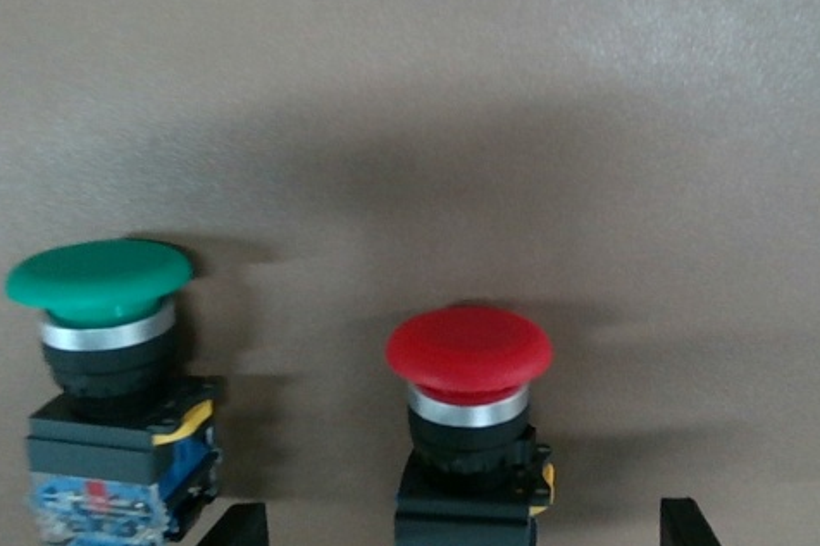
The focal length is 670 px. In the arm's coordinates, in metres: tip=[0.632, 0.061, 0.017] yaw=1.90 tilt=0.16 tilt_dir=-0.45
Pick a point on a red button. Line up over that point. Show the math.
Red button: at (467, 353)
Going straight down, the gripper lands at: (465, 512)
Gap right in the image ≈ 0.001 m
Gap up in the image ≈ 0.041 m
Image right, in the arm's axes = (cos(yaw), sin(yaw)) = (cos(1.90), sin(1.90)) = (-0.323, 0.946)
Image up, in the arm's axes = (-sin(yaw), cos(yaw)) = (-0.946, -0.323)
Move = gap right * image right + gap up * image up = 0.001 * (-0.323, 0.946) + 0.041 * (-0.946, -0.323) = (-0.039, -0.012) m
New position = tip + move = (0.632, 0.061) + (-0.039, -0.012) = (0.593, 0.049) m
Distance to move = sqrt((-0.039)^2 + (-0.012)^2) = 0.041 m
Lined up already (within 0.02 m)? 0.041 >= 0.02, so no
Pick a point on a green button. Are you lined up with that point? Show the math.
Green button: at (93, 283)
Going straight down, the gripper lands at: (465, 512)
Gap right in the image ≈ -0.087 m
Gap up in the image ≈ 0.057 m
Image right, in the arm's axes = (cos(yaw), sin(yaw)) = (cos(1.90), sin(1.90)) = (-0.323, 0.946)
Image up, in the arm's axes = (-sin(yaw), cos(yaw)) = (-0.946, -0.323)
Move = gap right * image right + gap up * image up = -0.087 * (-0.323, 0.946) + 0.057 * (-0.946, -0.323) = (-0.026, -0.101) m
New position = tip + move = (0.632, 0.061) + (-0.026, -0.101) = (0.606, -0.040) m
Distance to move = sqrt((-0.026)^2 + (-0.101)^2) = 0.104 m
Lined up (within 0.02 m)? 0.104 >= 0.02, so no
